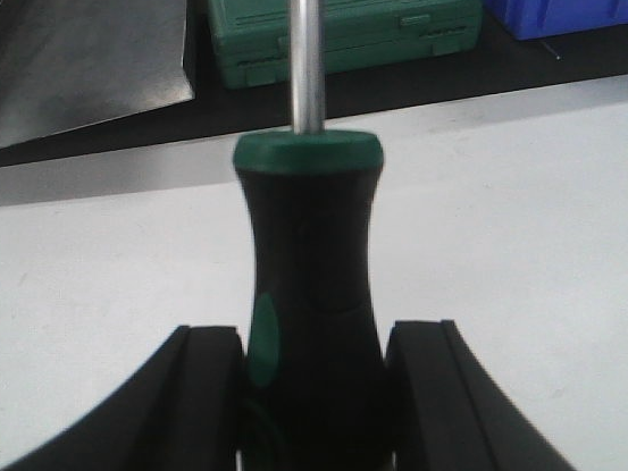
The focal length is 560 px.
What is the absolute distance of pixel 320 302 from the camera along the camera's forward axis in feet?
0.309

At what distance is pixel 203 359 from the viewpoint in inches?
3.82

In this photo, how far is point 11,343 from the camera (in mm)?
505

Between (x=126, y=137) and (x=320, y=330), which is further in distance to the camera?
(x=126, y=137)

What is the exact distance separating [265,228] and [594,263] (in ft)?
1.664

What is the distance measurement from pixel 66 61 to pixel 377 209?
18.73 inches

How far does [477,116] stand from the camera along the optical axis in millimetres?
703

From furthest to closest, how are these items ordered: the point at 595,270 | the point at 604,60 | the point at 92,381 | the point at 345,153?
the point at 604,60
the point at 595,270
the point at 92,381
the point at 345,153

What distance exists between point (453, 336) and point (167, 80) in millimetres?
582

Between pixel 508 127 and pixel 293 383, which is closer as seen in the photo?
pixel 293 383

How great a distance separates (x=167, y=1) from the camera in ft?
2.720

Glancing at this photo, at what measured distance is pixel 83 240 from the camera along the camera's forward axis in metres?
0.593

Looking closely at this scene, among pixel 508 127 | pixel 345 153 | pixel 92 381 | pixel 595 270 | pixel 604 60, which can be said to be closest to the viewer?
pixel 345 153

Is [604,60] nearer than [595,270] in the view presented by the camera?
No

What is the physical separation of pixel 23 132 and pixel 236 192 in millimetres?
251

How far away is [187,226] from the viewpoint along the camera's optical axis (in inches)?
23.51

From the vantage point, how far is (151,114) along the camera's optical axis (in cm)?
70.7

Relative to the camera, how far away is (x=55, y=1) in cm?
91.3

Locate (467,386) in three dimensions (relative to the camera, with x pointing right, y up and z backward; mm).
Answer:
(24, -23, -88)

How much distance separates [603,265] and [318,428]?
50.2 cm

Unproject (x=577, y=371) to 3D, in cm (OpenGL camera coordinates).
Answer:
(20.7, -10.7, -44.6)

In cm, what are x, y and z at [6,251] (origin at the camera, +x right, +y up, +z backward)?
(-32.0, -1.6, -59.0)

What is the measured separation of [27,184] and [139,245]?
7.62 inches
